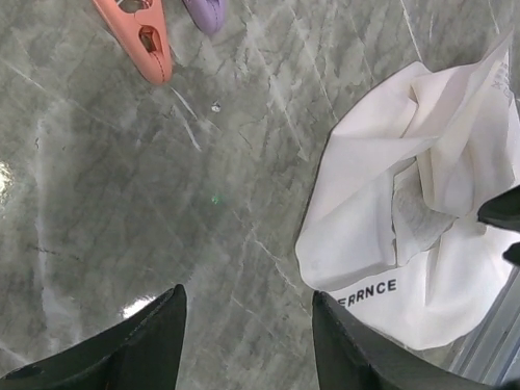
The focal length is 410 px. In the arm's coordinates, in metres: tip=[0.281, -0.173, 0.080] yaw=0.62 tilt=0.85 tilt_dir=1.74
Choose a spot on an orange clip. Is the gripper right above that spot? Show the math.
Orange clip: pixel (139, 29)
Going straight down, the gripper lands at: (194, 266)
Gap right in the image ≈ -0.029 m
Gap up in the image ≈ 0.106 m
Image right, in the arm's axes = (cos(yaw), sin(yaw)) = (cos(0.62), sin(0.62)) = (0.814, 0.581)
Image up, in the arm's axes = (-sin(yaw), cos(yaw)) = (-0.581, 0.814)
Move = gap right * image right + gap up * image up = -0.029 * (0.814, 0.581) + 0.106 * (-0.581, 0.814) = (-0.085, 0.069) m
Goal = tip + move = (0.281, -0.173) + (-0.085, 0.069) = (0.196, -0.104) m
Distance to move = sqrt((-0.085)^2 + 0.069^2) = 0.109 m
Lined up (within 0.02 m)? 0.109 >= 0.02, so no
